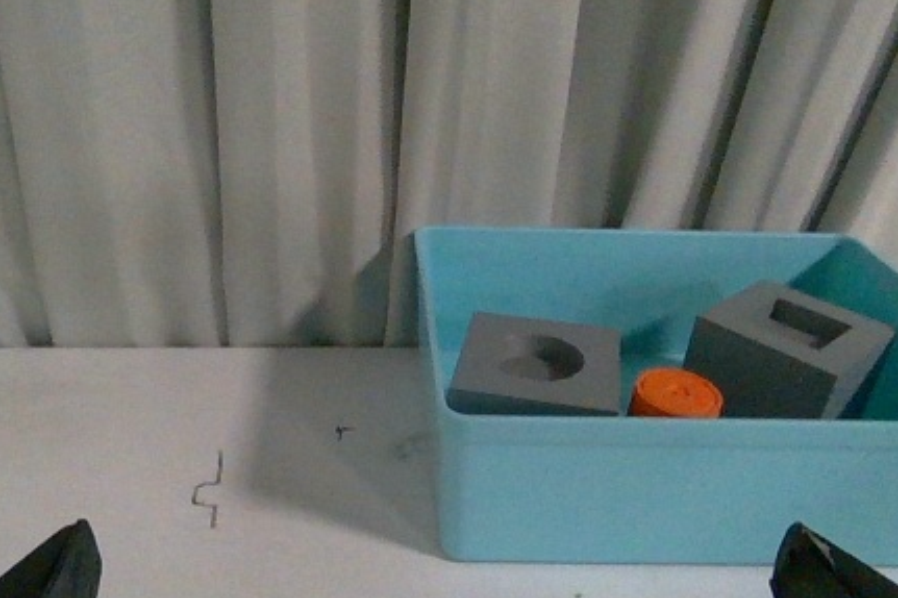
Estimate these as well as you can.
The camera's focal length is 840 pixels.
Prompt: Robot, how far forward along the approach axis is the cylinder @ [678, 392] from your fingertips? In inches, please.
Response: about 12.7 in

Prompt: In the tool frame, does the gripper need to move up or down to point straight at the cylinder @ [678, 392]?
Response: down

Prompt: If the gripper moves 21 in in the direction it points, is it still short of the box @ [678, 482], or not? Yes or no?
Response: no

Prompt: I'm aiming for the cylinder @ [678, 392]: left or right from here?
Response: right

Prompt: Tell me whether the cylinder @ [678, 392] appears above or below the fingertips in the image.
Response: above

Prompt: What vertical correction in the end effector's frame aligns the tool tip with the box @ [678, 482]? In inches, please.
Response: 7.6 in down

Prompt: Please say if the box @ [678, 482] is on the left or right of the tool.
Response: right

